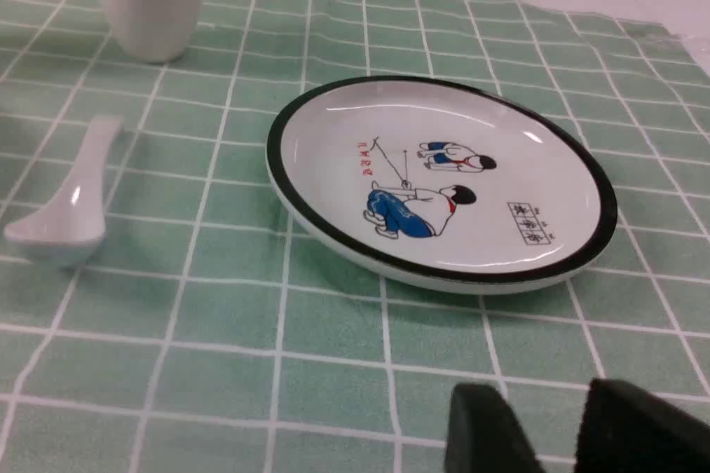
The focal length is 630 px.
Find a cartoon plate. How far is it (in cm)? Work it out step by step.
Location: (280, 169)
Opposite edges: (269, 133), (611, 237)
Size in pixels = √((611 - 269)² + (237 - 133)²) = 357 px
Actual size ≈ 19.4 cm
Depth = focal length × actual size / size in pixels = 630 × 19.4 / 357 = 34.2 cm
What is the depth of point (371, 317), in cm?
30.3
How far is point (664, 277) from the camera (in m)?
0.353
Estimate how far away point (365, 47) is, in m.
0.522
